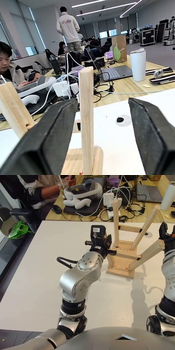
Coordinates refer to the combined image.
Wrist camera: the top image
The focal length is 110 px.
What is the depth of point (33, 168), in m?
0.052
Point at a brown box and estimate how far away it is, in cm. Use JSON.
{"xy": [119, 47], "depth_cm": 120.1}
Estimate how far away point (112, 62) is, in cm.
126.1
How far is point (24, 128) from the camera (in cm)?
20.1
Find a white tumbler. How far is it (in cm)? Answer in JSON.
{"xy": [137, 64], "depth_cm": 62.2}
